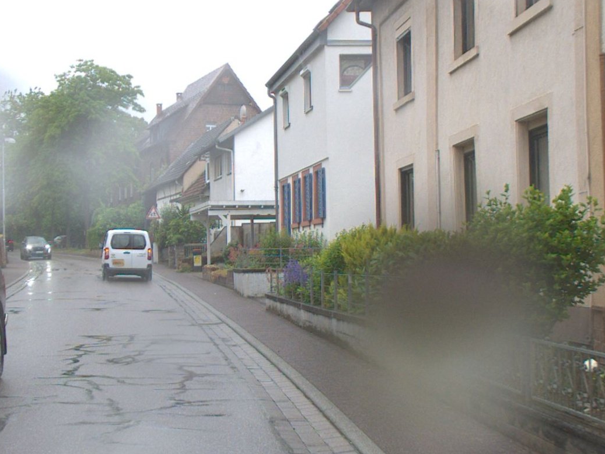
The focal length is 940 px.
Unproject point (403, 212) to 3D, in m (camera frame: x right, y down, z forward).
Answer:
(2.00, -0.27, 19.14)

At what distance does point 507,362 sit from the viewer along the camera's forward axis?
9086 mm

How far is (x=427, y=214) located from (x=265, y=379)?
7.21 meters

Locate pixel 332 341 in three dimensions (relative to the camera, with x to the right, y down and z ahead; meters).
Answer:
(0.42, 1.56, 13.63)

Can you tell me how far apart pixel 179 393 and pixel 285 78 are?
77.3ft

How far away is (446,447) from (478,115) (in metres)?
8.16

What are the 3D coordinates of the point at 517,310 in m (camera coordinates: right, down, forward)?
(1.92, 0.72, 8.70)

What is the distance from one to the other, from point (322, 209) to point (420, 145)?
33.4ft

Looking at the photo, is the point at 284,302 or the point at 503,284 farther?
the point at 284,302

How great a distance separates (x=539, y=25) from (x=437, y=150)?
14.8ft

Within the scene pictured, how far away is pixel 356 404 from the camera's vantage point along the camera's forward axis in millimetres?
8646

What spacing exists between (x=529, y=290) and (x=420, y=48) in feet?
32.8

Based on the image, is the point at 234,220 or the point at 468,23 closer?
the point at 468,23

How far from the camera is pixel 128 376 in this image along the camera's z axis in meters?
10.7

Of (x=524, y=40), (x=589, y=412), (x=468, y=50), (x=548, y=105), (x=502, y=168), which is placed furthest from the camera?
(x=468, y=50)

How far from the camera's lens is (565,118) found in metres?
11.3

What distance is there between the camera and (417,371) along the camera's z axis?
31.6 ft

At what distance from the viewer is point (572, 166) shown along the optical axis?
435 inches

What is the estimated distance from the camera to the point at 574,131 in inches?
435

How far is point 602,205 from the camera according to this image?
10.3 metres

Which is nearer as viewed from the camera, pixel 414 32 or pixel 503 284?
pixel 503 284

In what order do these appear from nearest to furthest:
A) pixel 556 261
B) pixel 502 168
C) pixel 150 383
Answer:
1. pixel 556 261
2. pixel 150 383
3. pixel 502 168

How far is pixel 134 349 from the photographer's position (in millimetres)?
13309
